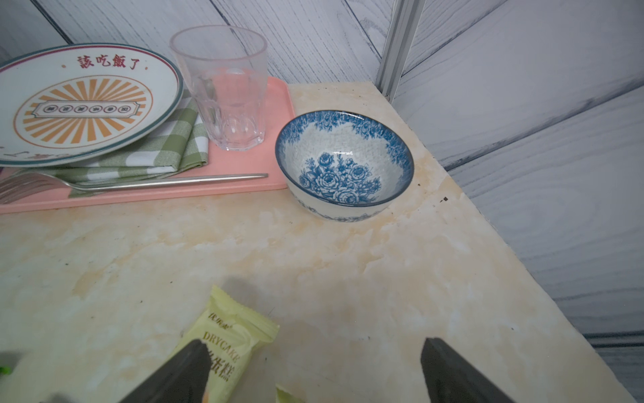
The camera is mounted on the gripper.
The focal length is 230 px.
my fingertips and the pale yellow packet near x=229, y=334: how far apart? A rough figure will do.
about 3 in
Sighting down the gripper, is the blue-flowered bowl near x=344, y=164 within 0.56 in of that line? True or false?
false
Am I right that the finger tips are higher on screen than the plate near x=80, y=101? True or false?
false
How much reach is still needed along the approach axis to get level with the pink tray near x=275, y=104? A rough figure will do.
about 11 in
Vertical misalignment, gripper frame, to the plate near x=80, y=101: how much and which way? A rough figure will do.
3 in up
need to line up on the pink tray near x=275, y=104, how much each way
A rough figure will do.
3 in left / 3 in up
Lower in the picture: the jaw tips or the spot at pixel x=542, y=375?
the spot at pixel x=542, y=375
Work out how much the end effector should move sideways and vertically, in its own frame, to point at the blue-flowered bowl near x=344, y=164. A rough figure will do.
1 in right / 1 in up
